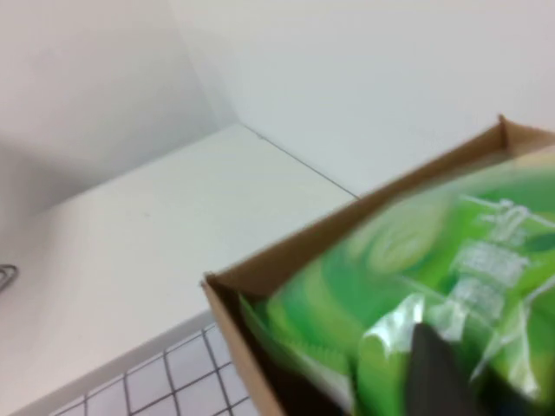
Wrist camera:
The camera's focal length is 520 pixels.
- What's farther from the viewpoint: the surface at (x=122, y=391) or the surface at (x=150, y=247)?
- the surface at (x=150, y=247)
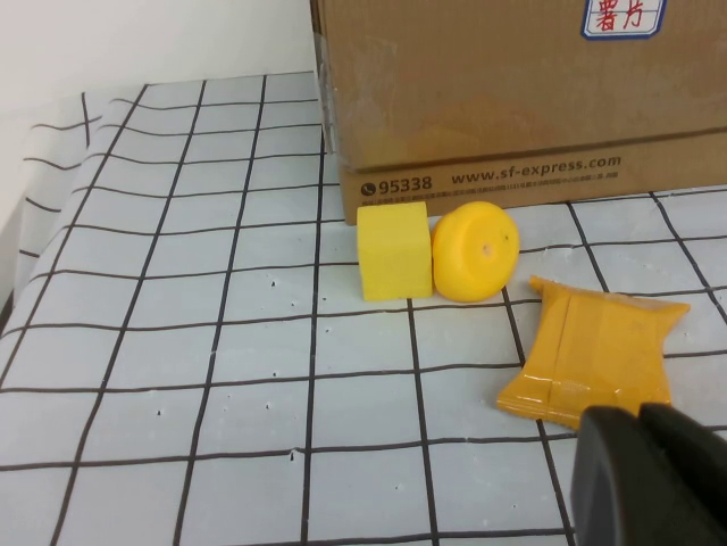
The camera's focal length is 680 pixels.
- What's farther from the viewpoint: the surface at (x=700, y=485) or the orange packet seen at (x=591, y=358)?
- the orange packet seen at (x=591, y=358)
